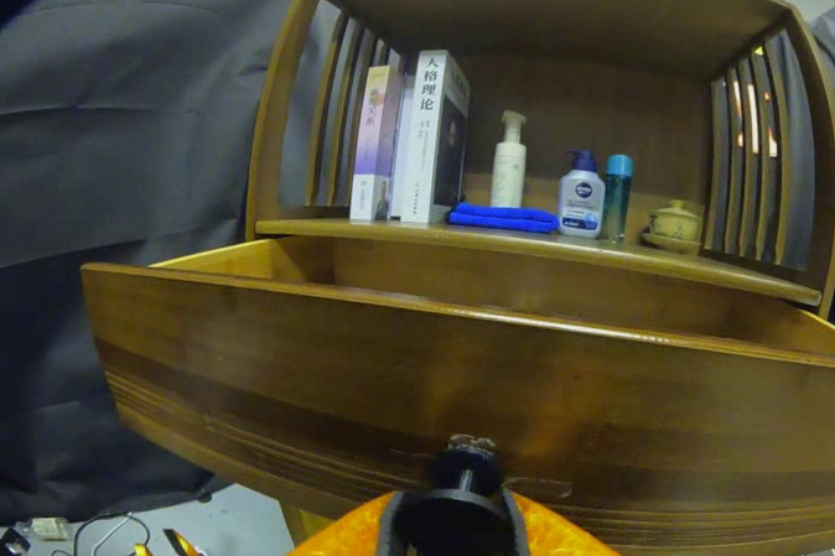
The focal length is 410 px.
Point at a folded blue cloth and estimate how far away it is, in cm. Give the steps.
Pixel: (503, 217)
Edges: (449, 213), (559, 222)
Size in the image = √((559 - 449)² + (222 - 213)²) = 110 px
Physical size ≈ 13.3 cm
Depth = focal length · physical size / size in the image = 410 · 13.3 / 110 = 49.6 cm
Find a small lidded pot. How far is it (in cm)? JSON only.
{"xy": [674, 224], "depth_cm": 47.3}
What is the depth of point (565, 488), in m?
0.15
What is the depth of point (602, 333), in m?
0.12
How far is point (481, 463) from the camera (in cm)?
14.1
